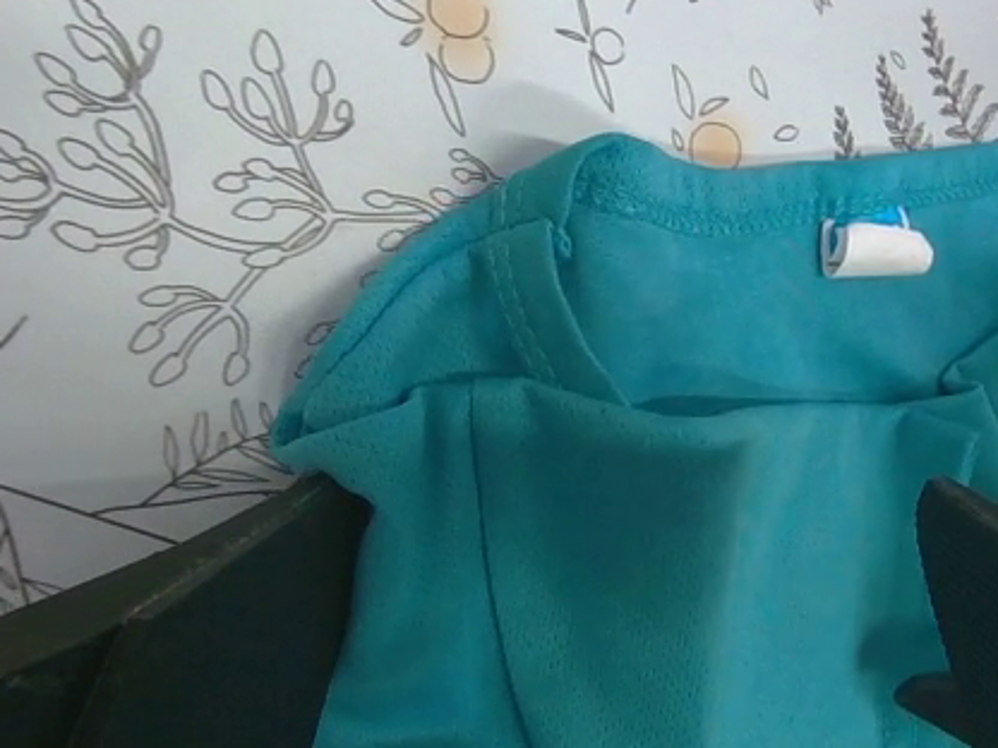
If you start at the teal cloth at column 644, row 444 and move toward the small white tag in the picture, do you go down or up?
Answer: up
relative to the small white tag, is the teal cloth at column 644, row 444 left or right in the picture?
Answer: left
